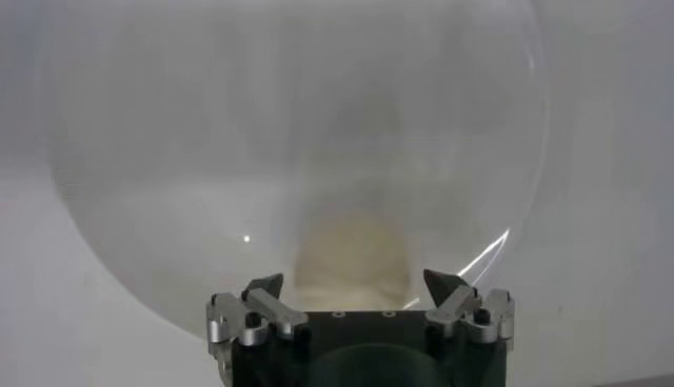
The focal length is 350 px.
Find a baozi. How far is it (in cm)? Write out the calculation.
Pixel: (350, 262)
Edges: (295, 263), (409, 260)
Size in pixels = √((409 − 295)² + (263 − 260)²) = 114 px
Actual size ≈ 8.3 cm
Distance = focal length × actual size ÷ size in pixels = 350 × 8.3 ÷ 114 = 25.5 cm
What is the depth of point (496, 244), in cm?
26.1
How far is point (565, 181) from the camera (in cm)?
27.0
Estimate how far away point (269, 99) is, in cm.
22.4
